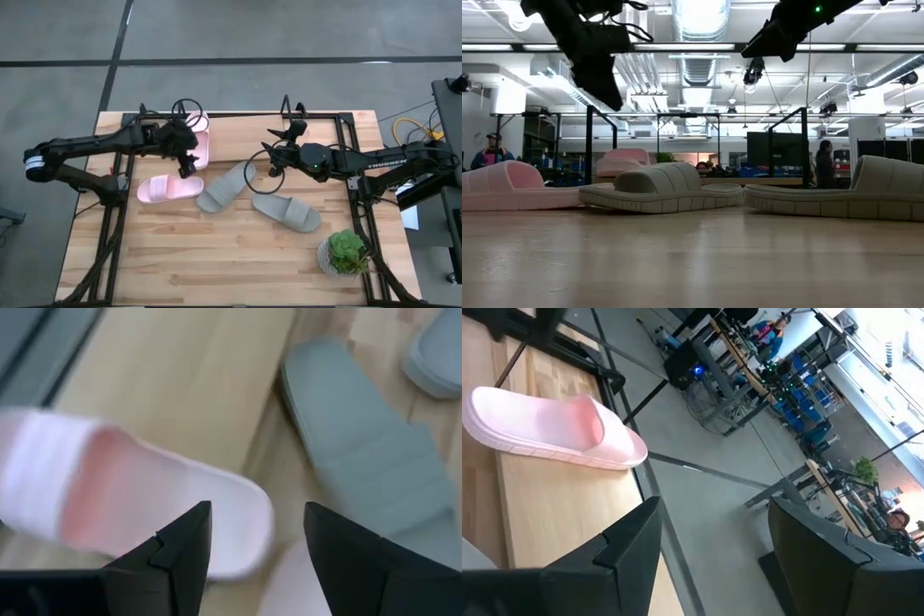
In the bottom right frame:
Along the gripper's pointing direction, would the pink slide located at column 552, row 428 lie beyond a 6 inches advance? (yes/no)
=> yes
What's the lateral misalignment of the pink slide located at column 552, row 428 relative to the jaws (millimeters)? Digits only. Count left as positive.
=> 193
